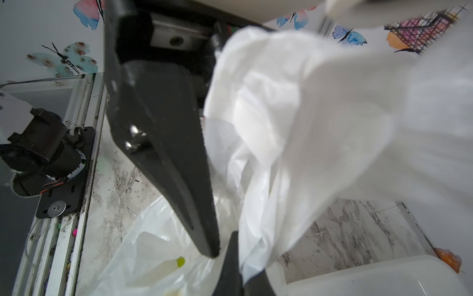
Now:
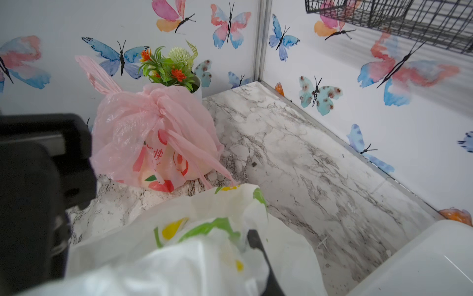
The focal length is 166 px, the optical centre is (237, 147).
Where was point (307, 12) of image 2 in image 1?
[385, 28]
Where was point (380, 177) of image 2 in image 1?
[393, 202]
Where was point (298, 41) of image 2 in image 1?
[365, 42]
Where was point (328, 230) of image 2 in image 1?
[327, 227]
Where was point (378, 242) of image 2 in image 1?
[366, 250]
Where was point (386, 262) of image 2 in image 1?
[366, 266]
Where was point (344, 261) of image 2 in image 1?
[332, 253]
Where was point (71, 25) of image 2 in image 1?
out of view
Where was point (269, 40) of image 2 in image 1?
[334, 30]
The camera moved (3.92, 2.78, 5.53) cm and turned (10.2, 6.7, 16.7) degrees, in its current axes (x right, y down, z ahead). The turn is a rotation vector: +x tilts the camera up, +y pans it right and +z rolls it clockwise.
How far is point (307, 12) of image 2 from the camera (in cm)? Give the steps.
In image 1: (385, 28)
Lens distortion: small, but non-square pixels can throw off triangulation
Estimated depth ≈ 30.9 cm
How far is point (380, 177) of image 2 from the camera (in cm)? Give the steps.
In image 1: (393, 202)
Lens distortion: small
With the camera's turn undone = (393, 202) rotated by (-10.2, -6.7, -16.7) degrees = (379, 185)
Shift in y = 185 − 177 = 8 px, too small to triangulate
Estimated depth ≈ 38.9 cm
